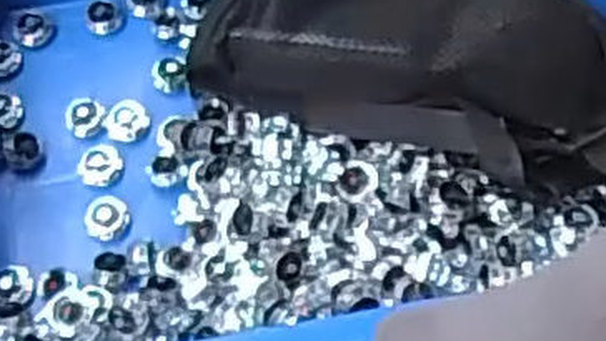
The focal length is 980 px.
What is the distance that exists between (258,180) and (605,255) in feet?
0.819

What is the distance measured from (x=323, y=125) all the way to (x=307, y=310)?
0.116m

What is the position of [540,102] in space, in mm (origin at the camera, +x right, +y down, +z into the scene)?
(139, -40, 581)

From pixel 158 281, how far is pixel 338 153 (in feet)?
0.430

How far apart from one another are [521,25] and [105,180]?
0.270 m

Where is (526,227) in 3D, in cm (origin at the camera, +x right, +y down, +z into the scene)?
(12.9, 3.2, 57.7)

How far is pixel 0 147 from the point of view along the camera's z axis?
619 mm

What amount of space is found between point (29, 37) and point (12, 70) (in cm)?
2.5

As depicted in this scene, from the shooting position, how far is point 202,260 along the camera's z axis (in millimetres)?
594

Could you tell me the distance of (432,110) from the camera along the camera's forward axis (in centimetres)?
57.6

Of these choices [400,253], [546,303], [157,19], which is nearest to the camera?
[546,303]

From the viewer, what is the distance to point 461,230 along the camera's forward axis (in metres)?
0.580

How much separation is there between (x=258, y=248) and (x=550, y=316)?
237 millimetres

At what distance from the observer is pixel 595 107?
583 millimetres

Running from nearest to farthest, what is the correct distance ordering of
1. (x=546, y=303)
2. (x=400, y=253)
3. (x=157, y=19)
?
(x=546, y=303) < (x=400, y=253) < (x=157, y=19)

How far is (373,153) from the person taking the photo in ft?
1.994

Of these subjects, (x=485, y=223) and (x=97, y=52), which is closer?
(x=485, y=223)

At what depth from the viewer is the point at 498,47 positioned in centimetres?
56.8

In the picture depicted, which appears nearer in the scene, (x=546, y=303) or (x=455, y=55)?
(x=546, y=303)

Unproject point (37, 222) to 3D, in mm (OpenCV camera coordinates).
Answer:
(-169, 33, 625)

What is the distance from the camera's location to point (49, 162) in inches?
24.90

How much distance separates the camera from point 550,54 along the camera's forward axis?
57.4 centimetres
